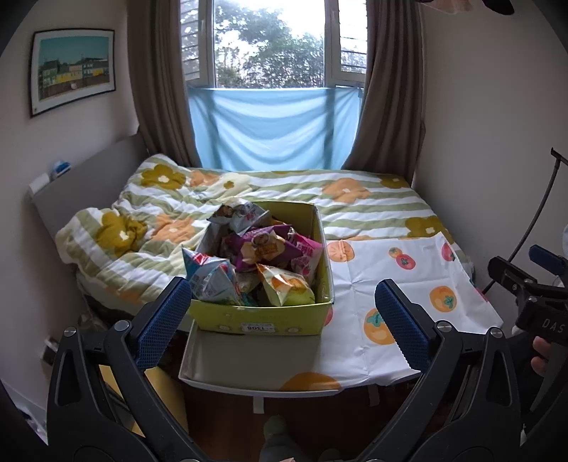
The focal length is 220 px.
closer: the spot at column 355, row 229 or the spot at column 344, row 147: the spot at column 355, row 229
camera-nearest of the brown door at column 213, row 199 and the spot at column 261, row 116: not visible
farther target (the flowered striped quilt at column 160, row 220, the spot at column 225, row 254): the flowered striped quilt at column 160, row 220
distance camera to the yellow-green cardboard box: 33.1 cm
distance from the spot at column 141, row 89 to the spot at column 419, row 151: 211.2 cm
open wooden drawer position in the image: open wooden drawer not visible
